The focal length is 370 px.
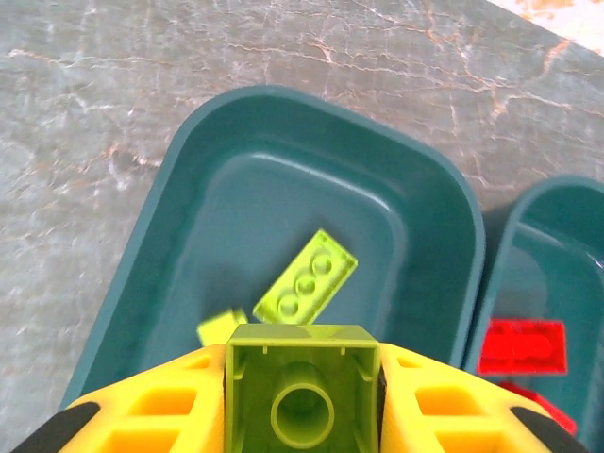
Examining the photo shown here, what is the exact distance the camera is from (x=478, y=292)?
19.2cm

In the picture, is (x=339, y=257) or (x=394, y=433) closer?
(x=394, y=433)

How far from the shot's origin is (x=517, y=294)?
0.861ft

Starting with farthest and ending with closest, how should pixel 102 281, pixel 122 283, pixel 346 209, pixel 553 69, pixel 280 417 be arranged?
pixel 553 69 → pixel 346 209 → pixel 102 281 → pixel 122 283 → pixel 280 417

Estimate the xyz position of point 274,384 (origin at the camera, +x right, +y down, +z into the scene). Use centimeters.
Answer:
(-0.5, 3.4, 8.1)

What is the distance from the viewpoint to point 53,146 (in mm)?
217

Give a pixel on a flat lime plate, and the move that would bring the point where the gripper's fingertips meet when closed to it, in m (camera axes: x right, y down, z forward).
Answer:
[305, 279], offset (0.004, -0.003, 0.128)

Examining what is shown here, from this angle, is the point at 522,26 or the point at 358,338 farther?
the point at 522,26

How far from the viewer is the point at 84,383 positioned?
149mm

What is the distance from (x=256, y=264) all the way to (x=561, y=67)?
291 mm

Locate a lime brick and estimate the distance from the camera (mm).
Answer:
(302,351), 81 mm

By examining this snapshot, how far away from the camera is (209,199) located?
0.23 m

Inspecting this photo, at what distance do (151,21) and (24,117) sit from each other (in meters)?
0.10

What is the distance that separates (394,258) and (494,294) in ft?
0.22

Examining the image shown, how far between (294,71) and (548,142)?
204 mm

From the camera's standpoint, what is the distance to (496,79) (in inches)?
11.16

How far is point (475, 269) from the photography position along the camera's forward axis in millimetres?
188

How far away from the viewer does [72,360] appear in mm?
207

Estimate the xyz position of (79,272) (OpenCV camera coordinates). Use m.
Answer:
(-0.126, 0.026, 0.213)
